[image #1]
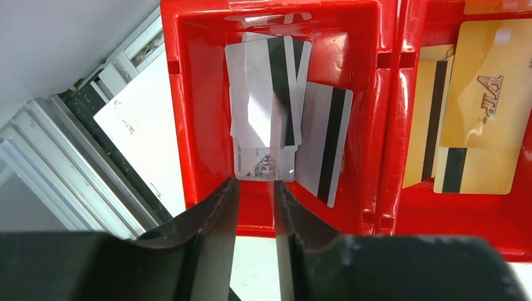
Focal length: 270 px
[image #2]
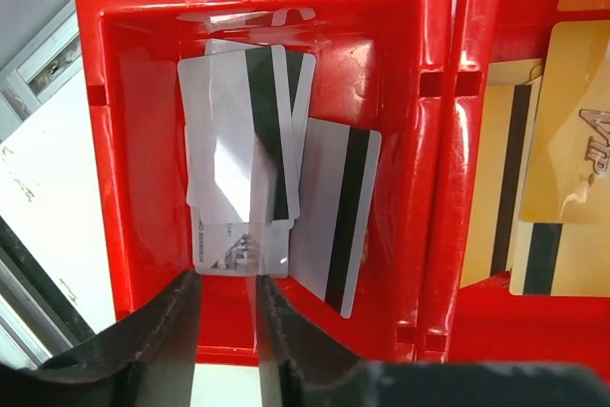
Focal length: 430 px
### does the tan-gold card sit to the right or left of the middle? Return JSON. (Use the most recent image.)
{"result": "right"}

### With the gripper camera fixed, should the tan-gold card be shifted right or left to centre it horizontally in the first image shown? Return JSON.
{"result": "left"}

